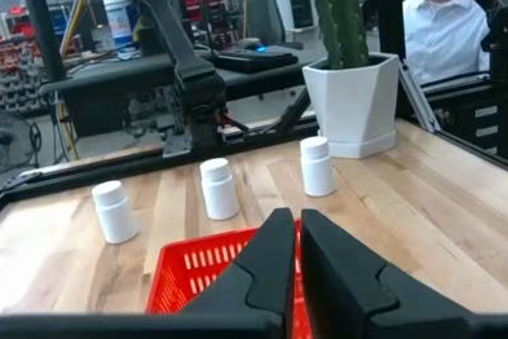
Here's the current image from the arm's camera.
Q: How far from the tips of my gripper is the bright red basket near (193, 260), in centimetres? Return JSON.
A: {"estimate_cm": 26.4}
